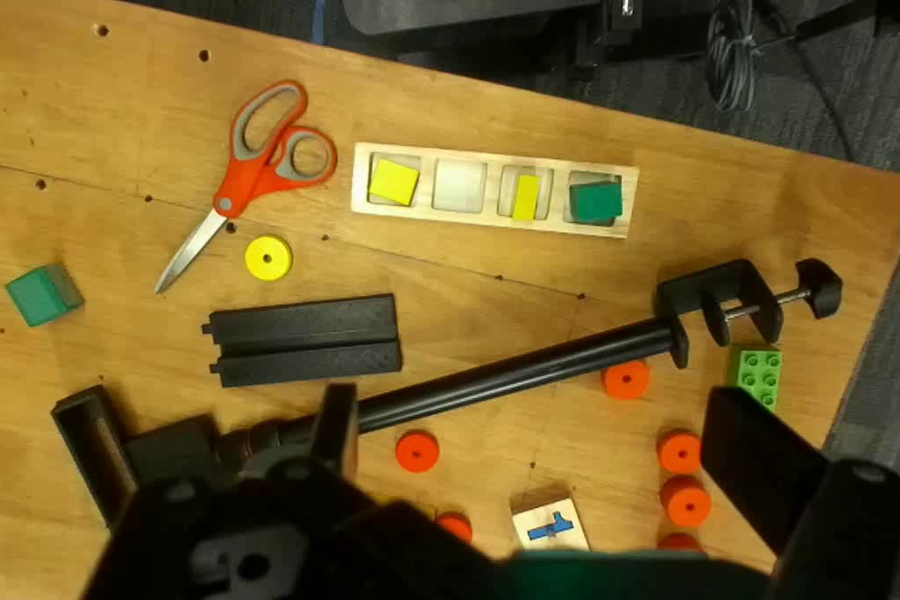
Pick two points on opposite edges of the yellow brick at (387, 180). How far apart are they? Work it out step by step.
Actual size ≈ 3.4 cm
Endpoints: (372, 175), (414, 189)
Apparent size = sqrt((414 - 372)^2 + (189 - 175)^2) = 44 px
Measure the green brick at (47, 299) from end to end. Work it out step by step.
Actual size ≈ 4.1 cm
Endpoints: (32, 271), (57, 317)
Apparent size = sqrt((57 - 32)^2 + (317 - 271)^2) = 52 px
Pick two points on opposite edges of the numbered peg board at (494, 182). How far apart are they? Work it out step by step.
Actual size ≈ 5.3 cm
Endpoints: (490, 225), (497, 154)
Apparent size = sqrt((497 - 490)^2 + (225 - 154)^2) = 71 px
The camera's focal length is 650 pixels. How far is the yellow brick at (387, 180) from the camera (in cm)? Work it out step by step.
Depth = focal length * actual size / apparent size = 650 * 3.4 / 44 = 50.2 cm
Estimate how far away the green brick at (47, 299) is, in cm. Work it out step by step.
Depth = focal length * actual size / apparent size = 650 * 4.1 / 52 = 51.2 cm
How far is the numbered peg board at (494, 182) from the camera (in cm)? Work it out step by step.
Depth = focal length * actual size / apparent size = 650 * 5.3 / 71 = 48.5 cm
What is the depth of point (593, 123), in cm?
49.0
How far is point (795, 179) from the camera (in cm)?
49.0
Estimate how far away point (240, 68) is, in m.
0.498
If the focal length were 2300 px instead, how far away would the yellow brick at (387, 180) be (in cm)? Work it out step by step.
Depth = focal length * actual size / apparent size = 2300 * 3.4 / 44 = 177.7 cm
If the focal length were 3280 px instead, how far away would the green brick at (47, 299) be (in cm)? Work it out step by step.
Depth = focal length * actual size / apparent size = 3280 * 4.1 / 52 = 258.6 cm
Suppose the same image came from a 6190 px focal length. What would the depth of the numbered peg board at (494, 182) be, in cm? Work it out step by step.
Depth = focal length * actual size / apparent size = 6190 * 5.3 / 71 = 462.1 cm
